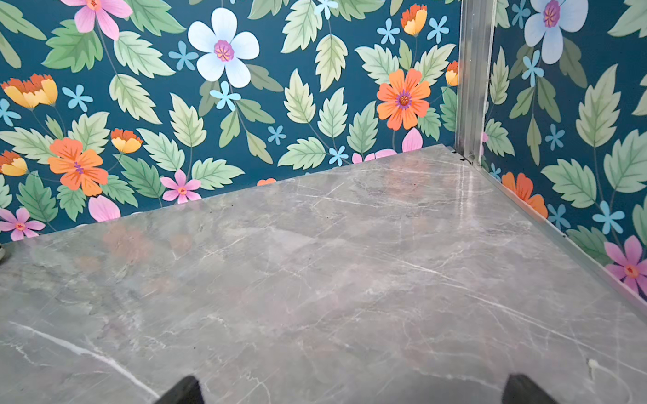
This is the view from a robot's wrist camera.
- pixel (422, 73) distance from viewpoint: 0.457 m
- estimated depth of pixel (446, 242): 0.315 m
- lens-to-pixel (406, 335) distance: 0.236 m
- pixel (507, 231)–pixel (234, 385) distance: 0.294 m
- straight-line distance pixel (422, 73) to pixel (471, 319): 0.344 m
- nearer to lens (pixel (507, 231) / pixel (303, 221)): pixel (507, 231)
